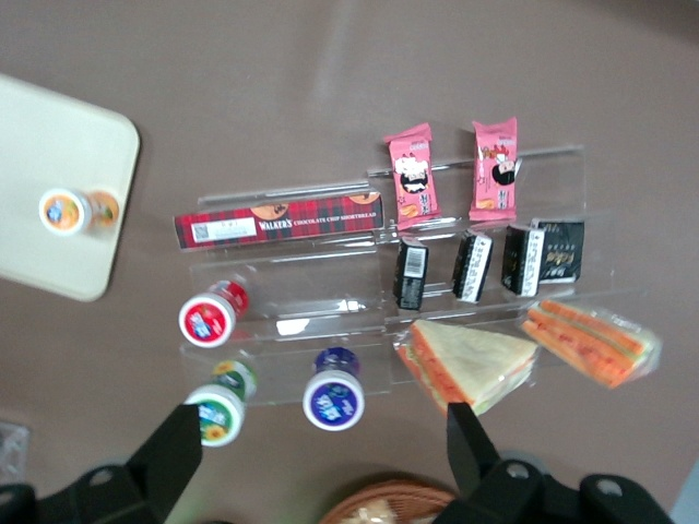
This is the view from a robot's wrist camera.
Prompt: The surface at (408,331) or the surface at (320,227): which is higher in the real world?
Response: The surface at (408,331).

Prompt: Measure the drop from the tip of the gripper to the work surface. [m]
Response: 0.449 m.

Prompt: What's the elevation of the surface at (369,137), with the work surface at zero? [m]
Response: 0.000 m.

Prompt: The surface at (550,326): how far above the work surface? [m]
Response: 0.181 m.

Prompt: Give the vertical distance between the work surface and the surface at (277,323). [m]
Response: 0.015 m.

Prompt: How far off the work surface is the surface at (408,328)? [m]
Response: 0.160 m.

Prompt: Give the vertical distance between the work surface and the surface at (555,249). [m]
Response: 0.120 m.

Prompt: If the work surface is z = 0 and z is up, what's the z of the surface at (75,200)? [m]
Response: 0.084 m.

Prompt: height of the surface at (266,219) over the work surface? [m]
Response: 0.111 m.

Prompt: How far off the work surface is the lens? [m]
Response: 0.592 m.

